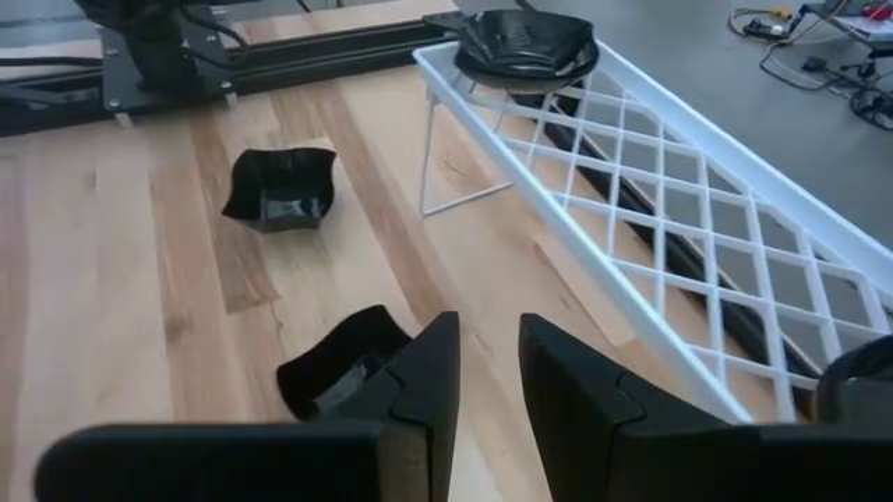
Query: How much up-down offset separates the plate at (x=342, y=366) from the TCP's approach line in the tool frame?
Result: Nudge it 12.4 centimeters down.
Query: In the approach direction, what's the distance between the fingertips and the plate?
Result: 16.5 centimeters from the fingertips.
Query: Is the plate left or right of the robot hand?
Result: For the plate, it's left.
